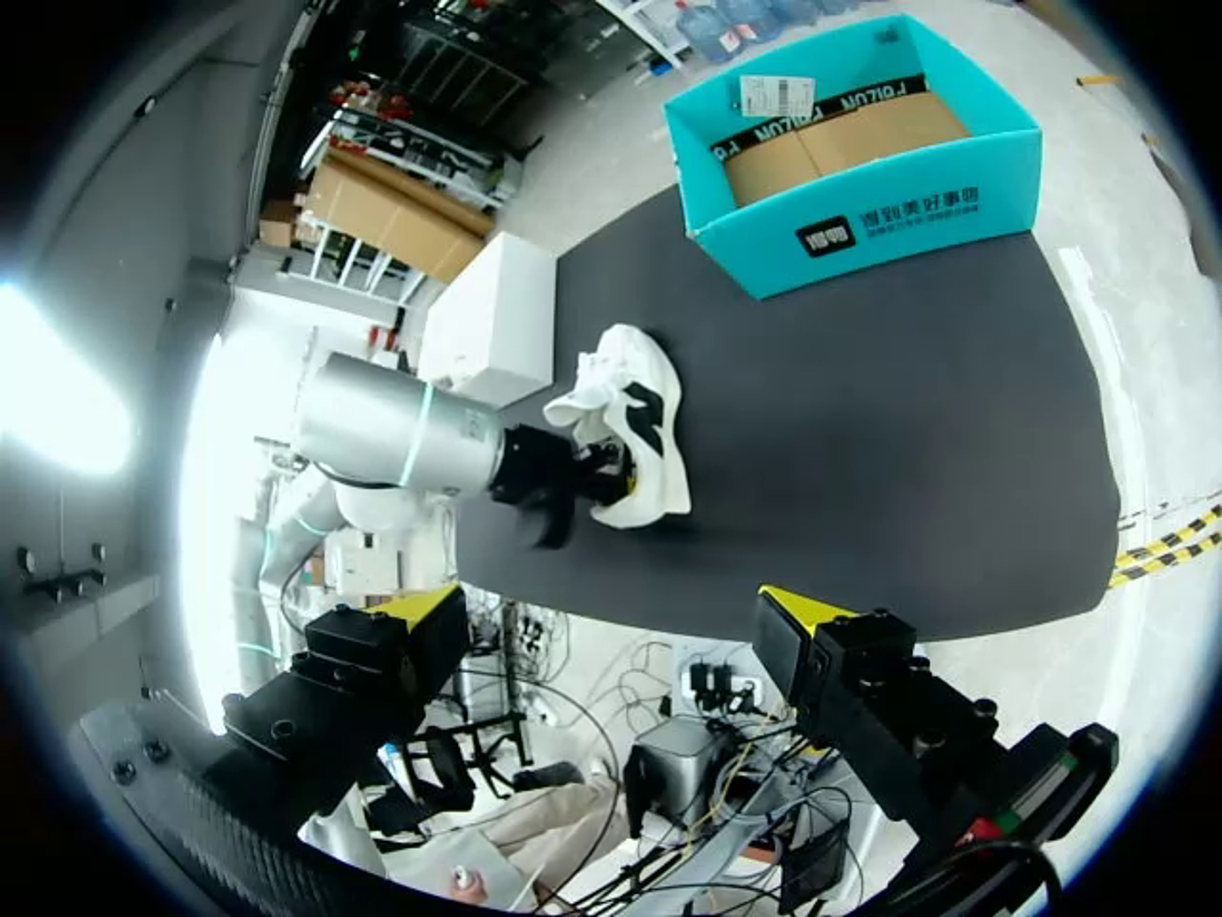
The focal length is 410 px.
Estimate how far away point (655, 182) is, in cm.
183.5
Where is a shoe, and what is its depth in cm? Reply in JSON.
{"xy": [625, 396], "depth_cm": 47.8}
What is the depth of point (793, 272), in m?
0.40
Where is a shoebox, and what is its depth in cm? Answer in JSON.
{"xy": [860, 144], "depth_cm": 35.3}
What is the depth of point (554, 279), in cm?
78.7
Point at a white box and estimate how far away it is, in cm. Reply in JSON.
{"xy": [489, 333], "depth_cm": 64.6}
